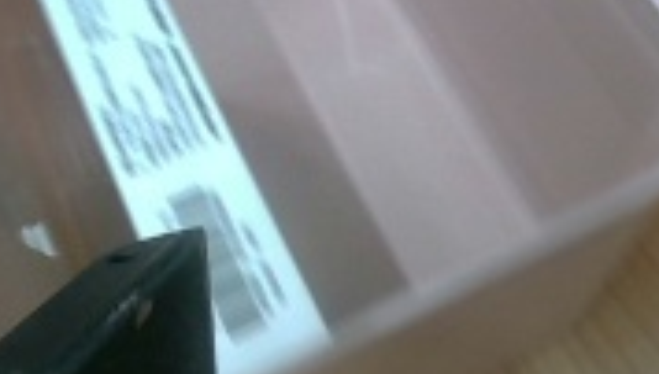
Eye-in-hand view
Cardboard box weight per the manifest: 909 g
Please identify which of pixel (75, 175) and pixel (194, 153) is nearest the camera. pixel (194, 153)
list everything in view taped cardboard box, printed label, dark gripper part, wood-look surface
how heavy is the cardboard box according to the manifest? The manifest puts the box at 909 g.
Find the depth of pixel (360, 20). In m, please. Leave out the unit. 0.321
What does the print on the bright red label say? The label is actually white or pale blue, and its print is too blurry to read.
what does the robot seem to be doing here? It may be approaching or handling a box, though one blurry frame doesn't make that certain.
